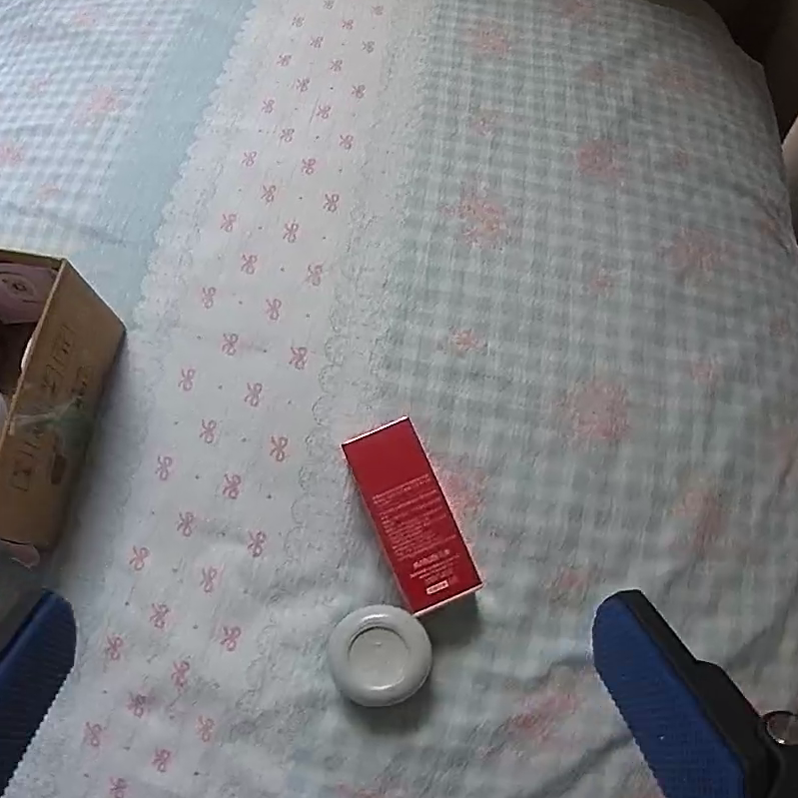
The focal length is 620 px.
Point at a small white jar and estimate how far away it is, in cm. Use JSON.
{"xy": [381, 654], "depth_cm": 30.2}
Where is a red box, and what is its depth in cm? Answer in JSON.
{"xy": [410, 514], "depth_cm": 32.7}
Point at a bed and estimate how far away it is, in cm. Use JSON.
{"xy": [530, 160], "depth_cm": 42.4}
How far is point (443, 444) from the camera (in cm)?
37.4
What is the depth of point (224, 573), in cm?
36.5
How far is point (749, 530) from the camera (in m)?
0.331
